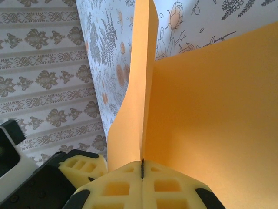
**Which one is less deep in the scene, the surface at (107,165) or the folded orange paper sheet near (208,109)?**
The folded orange paper sheet near (208,109).

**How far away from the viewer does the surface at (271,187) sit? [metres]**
Around 0.086m.

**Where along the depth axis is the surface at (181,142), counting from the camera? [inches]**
Around 4.8in.

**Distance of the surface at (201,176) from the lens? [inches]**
Around 4.5in.

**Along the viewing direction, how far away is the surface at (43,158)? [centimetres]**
Around 61.8cm.

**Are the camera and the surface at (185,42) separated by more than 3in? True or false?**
True.

